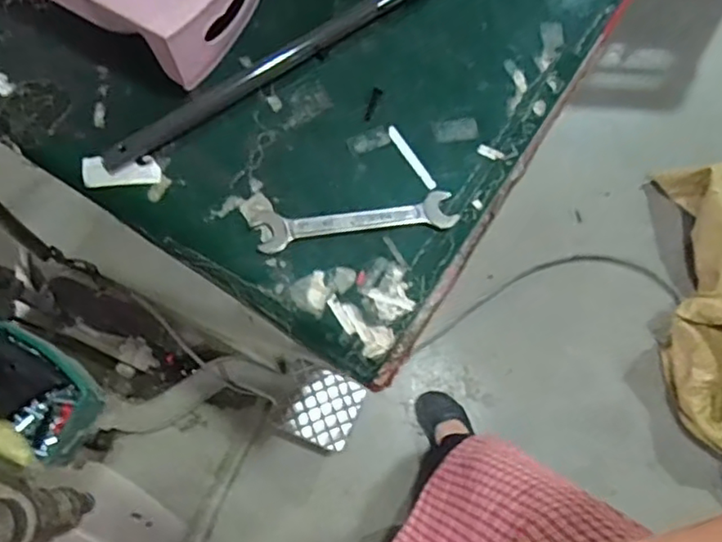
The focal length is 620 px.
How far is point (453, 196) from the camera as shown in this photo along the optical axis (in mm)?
548

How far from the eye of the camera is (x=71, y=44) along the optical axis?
1.903ft

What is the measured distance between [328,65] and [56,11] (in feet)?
0.89

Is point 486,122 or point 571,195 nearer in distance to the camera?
point 486,122

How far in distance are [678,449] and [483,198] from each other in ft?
3.36

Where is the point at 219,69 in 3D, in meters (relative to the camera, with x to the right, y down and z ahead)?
(-0.134, -0.191, 0.580)

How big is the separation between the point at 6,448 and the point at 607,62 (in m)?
1.62

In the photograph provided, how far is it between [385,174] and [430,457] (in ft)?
2.83

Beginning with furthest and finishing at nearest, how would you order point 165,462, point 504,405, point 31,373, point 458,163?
point 504,405
point 165,462
point 458,163
point 31,373

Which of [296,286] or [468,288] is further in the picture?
[468,288]

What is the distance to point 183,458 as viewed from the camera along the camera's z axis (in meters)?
1.18

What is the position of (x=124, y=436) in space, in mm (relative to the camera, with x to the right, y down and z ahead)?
(-453, 317, 1162)

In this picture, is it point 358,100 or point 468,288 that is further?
point 468,288

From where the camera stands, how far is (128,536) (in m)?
1.15

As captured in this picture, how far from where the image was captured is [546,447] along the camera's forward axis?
130.7cm

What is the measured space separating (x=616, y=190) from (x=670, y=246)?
170 mm

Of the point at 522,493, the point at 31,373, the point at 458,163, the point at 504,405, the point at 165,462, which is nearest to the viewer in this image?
the point at 31,373

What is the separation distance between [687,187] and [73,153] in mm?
1299

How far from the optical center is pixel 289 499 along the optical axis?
123.0cm

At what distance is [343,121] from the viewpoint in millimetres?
567

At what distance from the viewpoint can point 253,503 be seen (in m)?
1.22

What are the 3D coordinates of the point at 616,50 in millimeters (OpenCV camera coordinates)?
(638, -551, 1572)

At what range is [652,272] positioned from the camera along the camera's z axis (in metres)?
1.38
